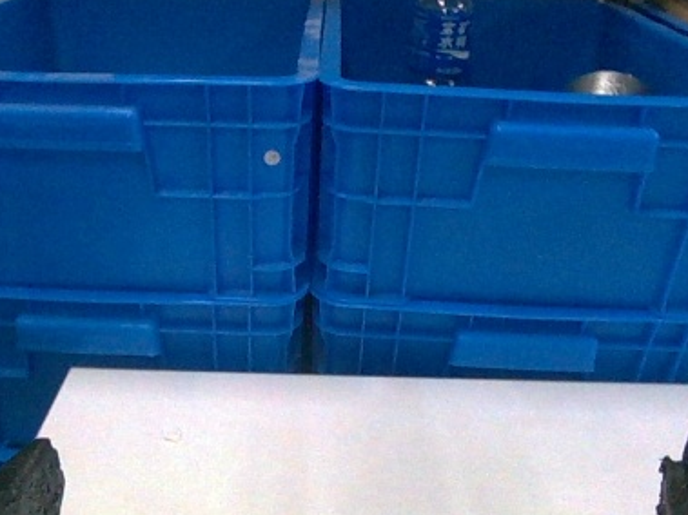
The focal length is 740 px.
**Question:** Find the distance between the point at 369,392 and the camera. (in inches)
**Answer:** The depth is 20.7 in.

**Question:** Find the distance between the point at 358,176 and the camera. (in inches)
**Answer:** The depth is 19.4 in.

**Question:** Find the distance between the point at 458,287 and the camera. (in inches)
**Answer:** The depth is 21.0 in.

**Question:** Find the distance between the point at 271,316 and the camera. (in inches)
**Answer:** The depth is 21.0 in.

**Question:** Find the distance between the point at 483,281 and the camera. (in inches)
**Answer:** The depth is 20.9 in.

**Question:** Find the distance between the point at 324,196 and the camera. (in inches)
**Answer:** The depth is 20.3 in.

